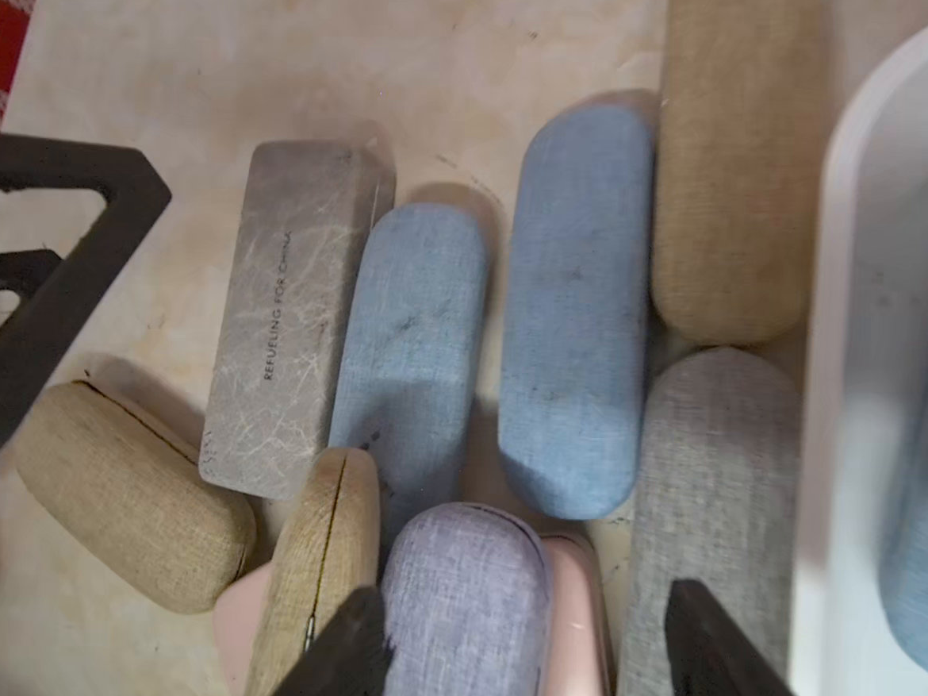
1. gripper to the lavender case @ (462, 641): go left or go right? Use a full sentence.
The lateral correction needed for the lavender case @ (462, 641) is to the left.
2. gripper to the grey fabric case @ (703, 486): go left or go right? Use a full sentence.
The lateral correction needed for the grey fabric case @ (703, 486) is to the right.
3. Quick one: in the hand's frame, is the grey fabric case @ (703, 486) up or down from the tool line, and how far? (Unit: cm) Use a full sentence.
The TCP, moving up or down in the end effector's frame to center on the grey fabric case @ (703, 486), needs to go 4.4cm down.
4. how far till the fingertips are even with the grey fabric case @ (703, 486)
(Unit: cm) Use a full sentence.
Along the tool axis, the grey fabric case @ (703, 486) sits beyond the tool tip by 8.5cm.
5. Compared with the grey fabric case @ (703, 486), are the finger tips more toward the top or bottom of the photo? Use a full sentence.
The finger tips are nearer the bottom of the photo than the grey fabric case @ (703, 486).
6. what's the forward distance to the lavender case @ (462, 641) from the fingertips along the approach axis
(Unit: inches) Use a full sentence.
For the fingertips to be even with the lavender case @ (462, 641), the arm must advance 2.1in.
